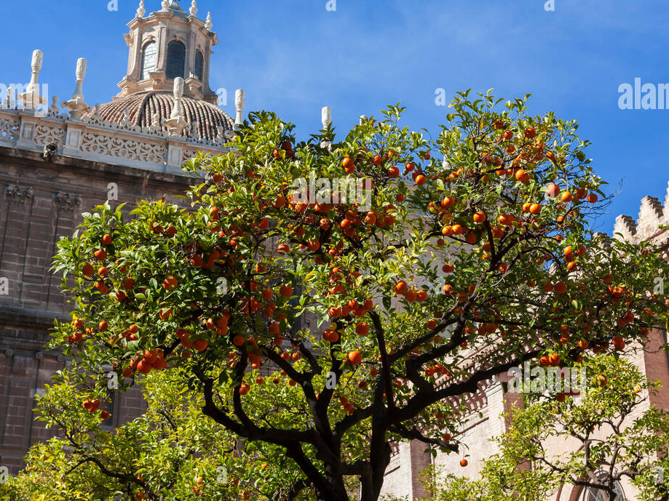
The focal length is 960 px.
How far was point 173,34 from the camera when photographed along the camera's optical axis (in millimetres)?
47655

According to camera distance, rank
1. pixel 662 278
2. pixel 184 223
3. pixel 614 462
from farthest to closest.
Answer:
pixel 614 462 → pixel 662 278 → pixel 184 223

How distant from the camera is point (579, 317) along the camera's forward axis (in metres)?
9.57

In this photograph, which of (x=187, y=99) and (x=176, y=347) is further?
(x=187, y=99)

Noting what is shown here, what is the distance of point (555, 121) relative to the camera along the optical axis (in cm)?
1019

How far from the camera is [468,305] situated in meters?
9.58

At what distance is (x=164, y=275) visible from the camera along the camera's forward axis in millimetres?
8473

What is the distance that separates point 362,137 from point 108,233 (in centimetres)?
276

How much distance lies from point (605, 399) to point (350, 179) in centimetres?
855

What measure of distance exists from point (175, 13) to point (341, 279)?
42134 mm

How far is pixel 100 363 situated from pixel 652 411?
1011 cm

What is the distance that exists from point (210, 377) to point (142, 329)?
3.86 ft

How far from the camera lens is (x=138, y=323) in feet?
27.7

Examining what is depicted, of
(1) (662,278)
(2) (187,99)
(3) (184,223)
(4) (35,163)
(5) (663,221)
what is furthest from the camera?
(2) (187,99)

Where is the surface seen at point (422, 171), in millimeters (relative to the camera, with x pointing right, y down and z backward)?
(939, -839, -10180)

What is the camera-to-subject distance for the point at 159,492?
14340mm

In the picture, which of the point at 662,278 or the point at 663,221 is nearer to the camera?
the point at 662,278

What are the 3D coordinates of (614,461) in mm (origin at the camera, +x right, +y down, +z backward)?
(4418, 3335, -15219)

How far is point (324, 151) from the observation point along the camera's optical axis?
9.99m

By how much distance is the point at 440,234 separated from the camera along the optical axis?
9877mm

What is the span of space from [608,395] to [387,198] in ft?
26.8

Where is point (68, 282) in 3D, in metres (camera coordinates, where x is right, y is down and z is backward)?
(-7.52, 0.90, -27.00)

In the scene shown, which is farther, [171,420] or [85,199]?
[85,199]
